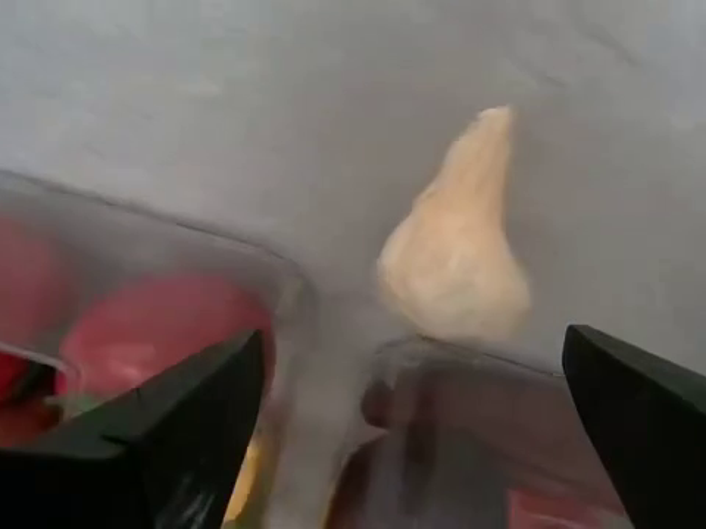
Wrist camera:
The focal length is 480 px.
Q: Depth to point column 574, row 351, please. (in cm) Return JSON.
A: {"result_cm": 10.0}
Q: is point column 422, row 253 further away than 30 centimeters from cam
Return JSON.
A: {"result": false}
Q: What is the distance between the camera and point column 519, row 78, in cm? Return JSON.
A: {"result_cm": 12.2}
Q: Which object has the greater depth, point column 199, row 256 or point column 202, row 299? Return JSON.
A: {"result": "point column 199, row 256"}
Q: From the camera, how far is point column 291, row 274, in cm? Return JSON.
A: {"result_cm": 18.5}
